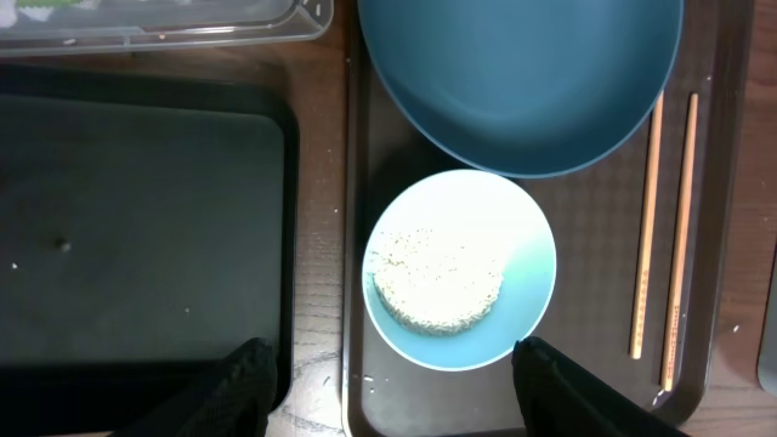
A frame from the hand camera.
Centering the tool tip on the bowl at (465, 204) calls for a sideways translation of 1.9 inches to the right.
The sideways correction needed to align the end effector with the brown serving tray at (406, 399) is 0.4 inches to the right.
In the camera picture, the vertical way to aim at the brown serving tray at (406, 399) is down.
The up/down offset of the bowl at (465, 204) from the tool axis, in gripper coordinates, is 1.2 inches down.
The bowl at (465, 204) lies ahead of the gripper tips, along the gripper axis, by 6.4 inches.
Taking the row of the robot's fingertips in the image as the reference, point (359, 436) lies below it.
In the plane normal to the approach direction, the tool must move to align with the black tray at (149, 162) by 5.6 inches to the left and 0.0 inches up.
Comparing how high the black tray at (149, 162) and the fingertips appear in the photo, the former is higher.
